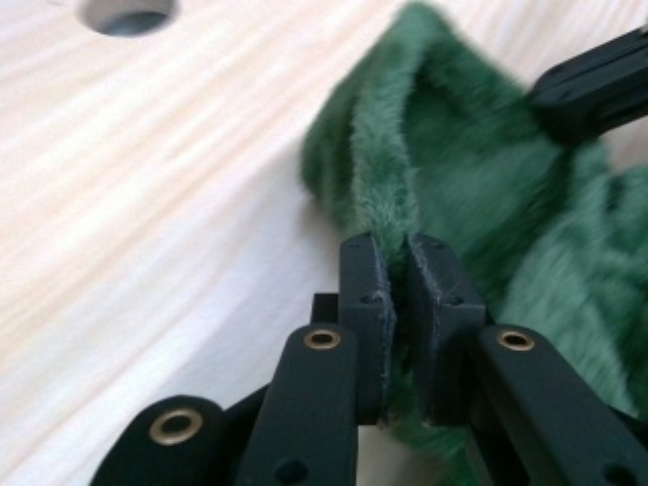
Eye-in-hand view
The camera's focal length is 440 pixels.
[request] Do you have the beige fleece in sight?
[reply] no
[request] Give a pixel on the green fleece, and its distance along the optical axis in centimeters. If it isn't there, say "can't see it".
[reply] (634, 284), 14.0 cm
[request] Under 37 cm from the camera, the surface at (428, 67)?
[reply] yes
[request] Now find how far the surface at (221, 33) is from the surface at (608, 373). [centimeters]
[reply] Somewhere around 23.4 cm.
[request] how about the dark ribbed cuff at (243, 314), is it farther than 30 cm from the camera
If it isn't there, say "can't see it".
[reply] can't see it
